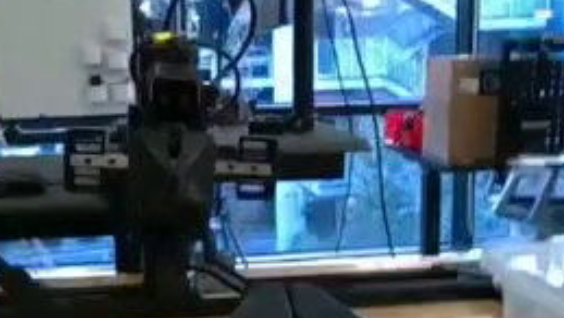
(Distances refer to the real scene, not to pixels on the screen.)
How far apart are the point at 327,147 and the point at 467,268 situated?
1.199 ft

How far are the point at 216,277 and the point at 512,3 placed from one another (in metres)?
3.586

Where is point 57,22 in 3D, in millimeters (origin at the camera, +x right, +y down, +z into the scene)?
(-1080, -652, 3350)

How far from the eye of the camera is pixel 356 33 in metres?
3.833

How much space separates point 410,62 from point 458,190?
748 mm

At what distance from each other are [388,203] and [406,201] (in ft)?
0.369

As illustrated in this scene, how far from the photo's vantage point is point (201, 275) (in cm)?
80.6

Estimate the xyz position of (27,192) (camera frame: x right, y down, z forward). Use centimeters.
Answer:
(-42.5, 5.6, 114.7)

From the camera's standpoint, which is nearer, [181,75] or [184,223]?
[181,75]

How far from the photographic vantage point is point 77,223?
3.612ft

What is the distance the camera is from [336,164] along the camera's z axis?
117.2cm

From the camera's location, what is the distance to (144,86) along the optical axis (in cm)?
67.3

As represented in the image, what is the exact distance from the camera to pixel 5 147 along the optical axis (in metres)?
3.380

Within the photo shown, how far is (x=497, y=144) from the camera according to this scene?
2.592 metres

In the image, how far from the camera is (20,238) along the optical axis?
1.098 meters

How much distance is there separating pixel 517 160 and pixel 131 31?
6.159 ft

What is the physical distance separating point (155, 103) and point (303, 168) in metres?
0.544

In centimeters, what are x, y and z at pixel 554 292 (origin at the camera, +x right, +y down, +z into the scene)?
(14.3, 7.1, 38.2)

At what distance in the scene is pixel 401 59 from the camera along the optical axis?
12.733 feet
